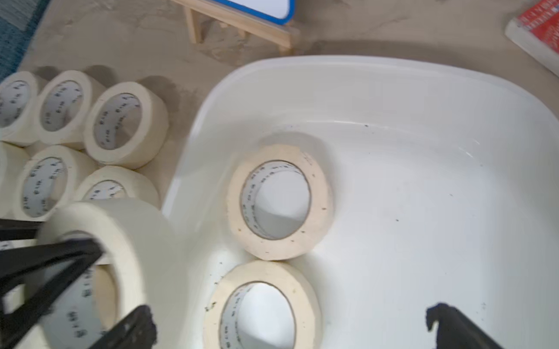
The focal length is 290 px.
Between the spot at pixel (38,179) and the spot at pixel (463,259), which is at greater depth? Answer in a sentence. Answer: Between the spot at pixel (38,179) and the spot at pixel (463,259), the greater distance from the camera belongs to the spot at pixel (38,179).
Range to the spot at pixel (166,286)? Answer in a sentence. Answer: Measured from the camera, the spot at pixel (166,286) is 20.1 cm away.
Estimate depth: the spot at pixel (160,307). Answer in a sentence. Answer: The spot at pixel (160,307) sits 19.5 cm from the camera.
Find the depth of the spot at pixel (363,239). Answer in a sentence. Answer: The spot at pixel (363,239) sits 31.7 cm from the camera.
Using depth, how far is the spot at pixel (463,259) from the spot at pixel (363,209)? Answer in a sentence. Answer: Measured point to point, the spot at pixel (463,259) and the spot at pixel (363,209) are 10.5 cm apart.
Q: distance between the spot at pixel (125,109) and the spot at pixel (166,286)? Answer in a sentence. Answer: The spot at pixel (166,286) lies at a distance from the spot at pixel (125,109) of about 35.9 cm.
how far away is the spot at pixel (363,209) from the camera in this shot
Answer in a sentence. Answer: From where the picture was taken, the spot at pixel (363,209) is about 32.3 cm away.
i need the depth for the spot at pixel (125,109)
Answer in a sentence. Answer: The spot at pixel (125,109) has a depth from the camera of 47.1 cm.
